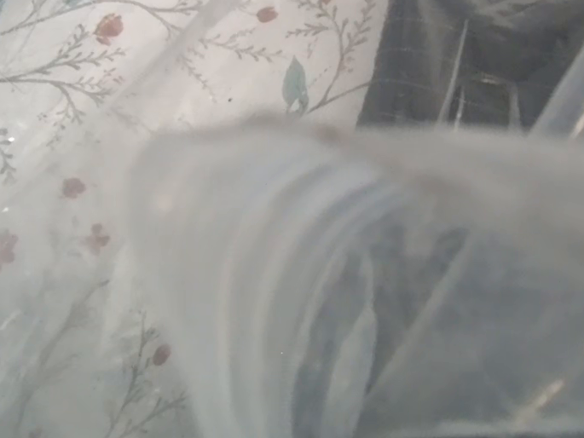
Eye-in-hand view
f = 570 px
Query: How far from the camera would you say pixel x=49, y=43 is?
Result: approximately 11.0 inches
Query: In the actual world, pixel x=49, y=43 is how far from pixel x=131, y=168?
Result: approximately 3.4 inches
Query: Say which is more distant from the camera: pixel x=17, y=99 or pixel x=170, y=149.
Result: pixel x=17, y=99
